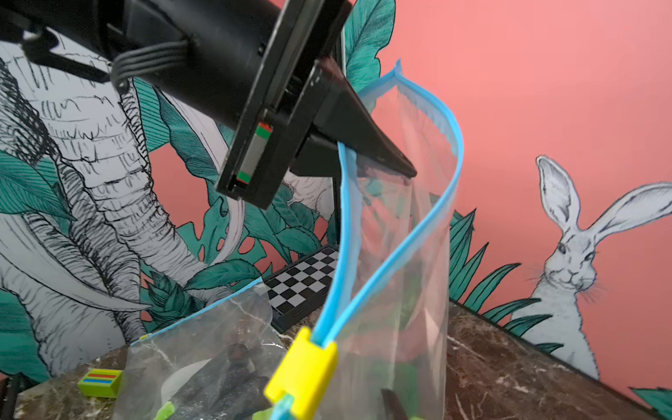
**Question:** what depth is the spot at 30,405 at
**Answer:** ~17.2 in

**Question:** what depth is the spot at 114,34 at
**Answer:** ~4.5 in

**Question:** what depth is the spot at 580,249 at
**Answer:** ~17.1 in

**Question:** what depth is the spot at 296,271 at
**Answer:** ~26.0 in

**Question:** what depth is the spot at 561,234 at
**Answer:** ~17.7 in

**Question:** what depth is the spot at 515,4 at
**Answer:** ~17.3 in

